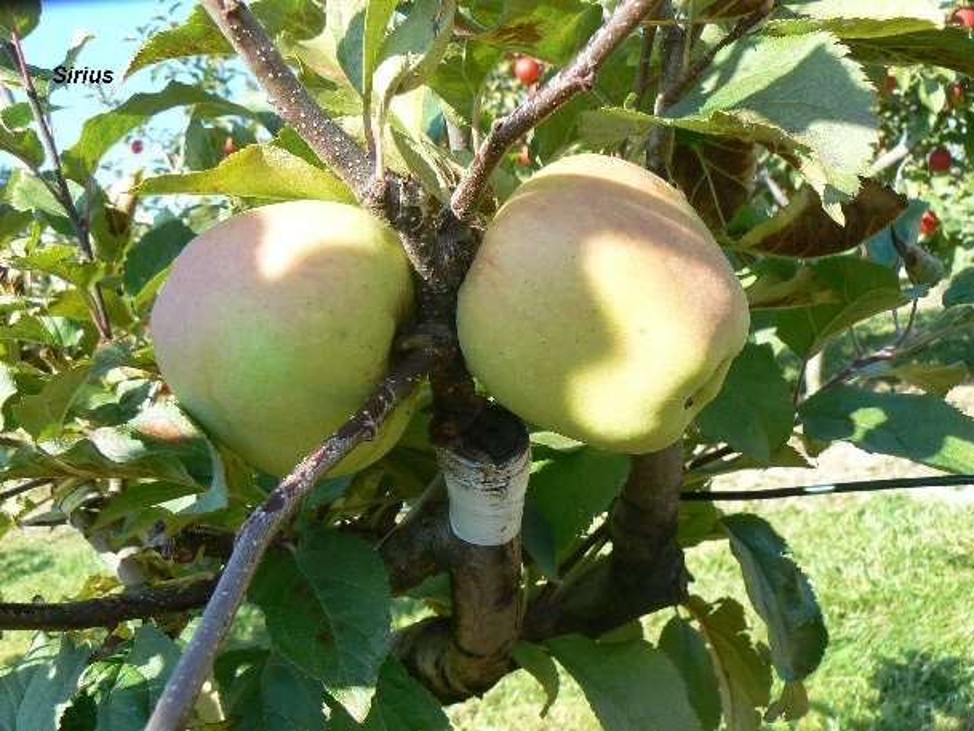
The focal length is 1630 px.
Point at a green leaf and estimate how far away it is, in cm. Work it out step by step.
Location: (776, 109)
Endpoints: (584, 115), (875, 119)
Size in the image = √((875 − 584)² + (119 − 115)²) = 291 px
True size ≈ 7.5 cm
Depth = focal length × true size ÷ size in the image = 1630 × 7.5 ÷ 291 = 42.0 cm
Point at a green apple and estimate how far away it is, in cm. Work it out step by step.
Location: (602, 307)
Endpoints: (531, 179), (675, 439)
Size in the image = √((675 − 531)² + (439 − 179)²) = 297 px
True size ≈ 7.8 cm
Depth = focal length × true size ÷ size in the image = 1630 × 7.8 ÷ 297 = 42.8 cm
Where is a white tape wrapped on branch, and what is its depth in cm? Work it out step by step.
Location: (485, 496)
Endpoints: (477, 461), (496, 544)
Size in the image = √((496 − 477)² + (544 − 461)²) = 85 px
True size ≈ 2.6 cm
Depth = focal length × true size ÷ size in the image = 1630 × 2.6 ÷ 85 = 49.9 cm
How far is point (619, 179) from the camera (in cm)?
44.5
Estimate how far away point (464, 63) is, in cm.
51.3
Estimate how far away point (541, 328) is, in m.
0.43
